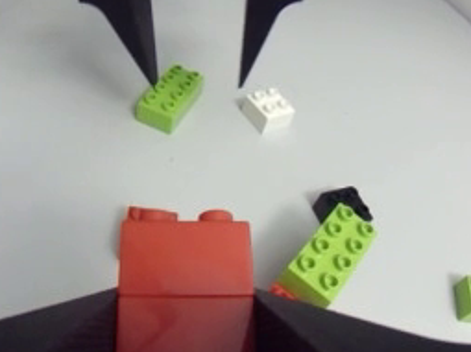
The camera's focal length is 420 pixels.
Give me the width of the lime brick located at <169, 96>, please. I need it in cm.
3.7 centimetres
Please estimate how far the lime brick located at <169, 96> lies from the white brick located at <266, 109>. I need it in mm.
80 millimetres
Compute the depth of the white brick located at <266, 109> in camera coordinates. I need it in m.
0.335 metres
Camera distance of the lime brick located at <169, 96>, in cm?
32.9 centimetres
